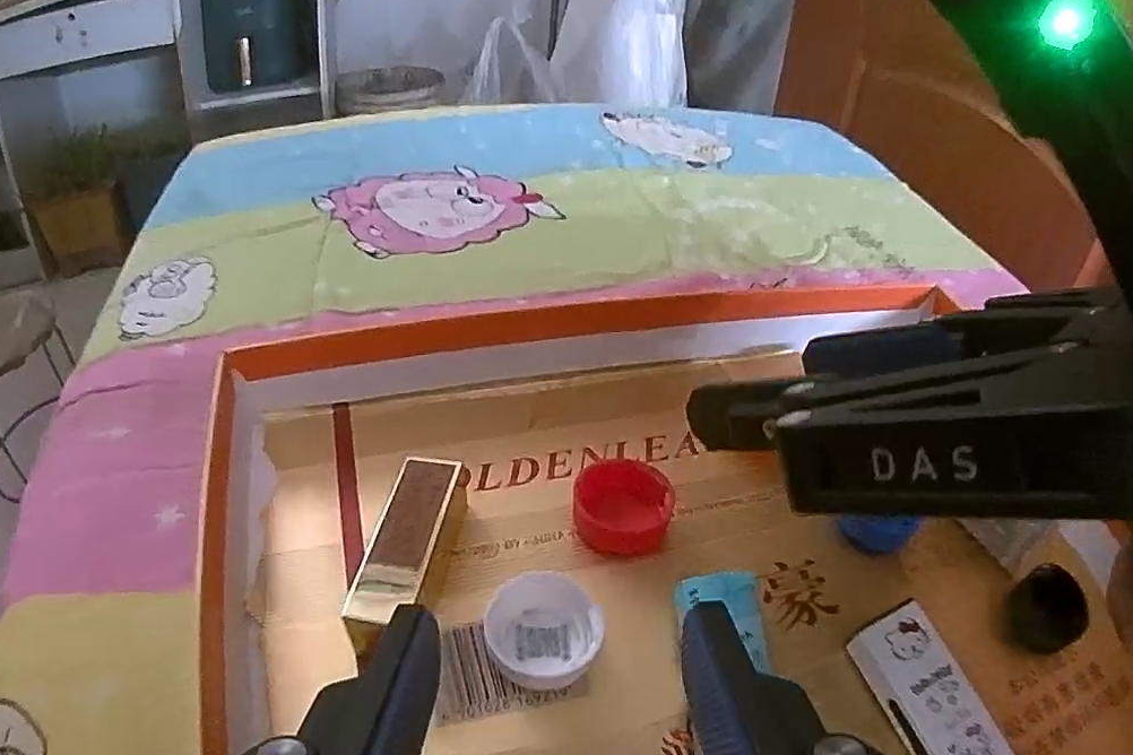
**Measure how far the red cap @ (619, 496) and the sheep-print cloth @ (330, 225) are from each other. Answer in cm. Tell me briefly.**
Around 23.4 cm, point to point.

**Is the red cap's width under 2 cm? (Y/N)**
N

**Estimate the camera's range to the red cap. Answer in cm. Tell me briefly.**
21.4 cm.

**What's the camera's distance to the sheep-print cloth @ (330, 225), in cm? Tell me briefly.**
Somewhere near 34.4 cm.

